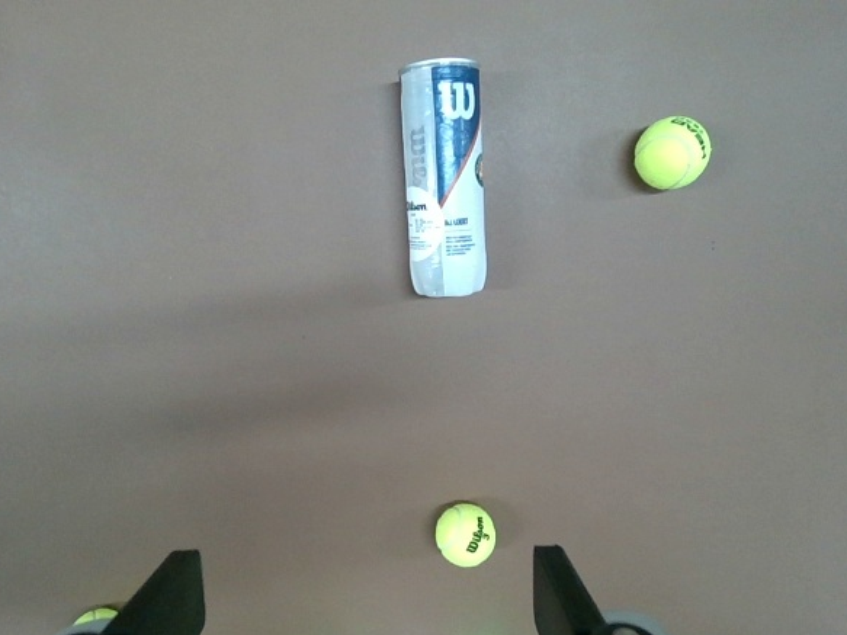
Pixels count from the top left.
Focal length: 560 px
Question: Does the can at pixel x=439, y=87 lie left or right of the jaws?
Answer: Looks like right.

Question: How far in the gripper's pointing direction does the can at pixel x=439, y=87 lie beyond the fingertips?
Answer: I'd say 355 millimeters.

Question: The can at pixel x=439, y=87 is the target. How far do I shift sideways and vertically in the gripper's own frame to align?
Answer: It's 44 millimeters to the right and 250 millimeters up.

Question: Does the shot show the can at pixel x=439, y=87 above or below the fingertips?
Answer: The can at pixel x=439, y=87 appears above the fingertips in the shot.

